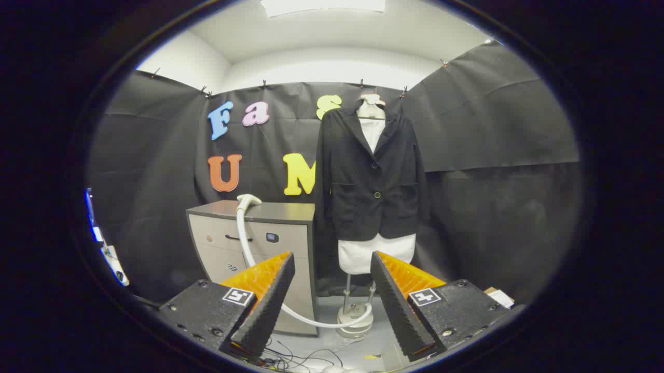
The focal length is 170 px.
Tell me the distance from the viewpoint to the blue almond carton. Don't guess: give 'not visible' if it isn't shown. not visible
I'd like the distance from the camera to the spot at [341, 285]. 109.6 cm
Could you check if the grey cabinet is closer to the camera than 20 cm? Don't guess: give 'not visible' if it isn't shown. No
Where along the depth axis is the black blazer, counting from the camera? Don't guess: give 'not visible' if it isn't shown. 63.0 cm
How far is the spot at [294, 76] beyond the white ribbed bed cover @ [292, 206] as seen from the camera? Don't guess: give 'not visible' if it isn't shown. not visible
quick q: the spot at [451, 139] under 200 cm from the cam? Yes
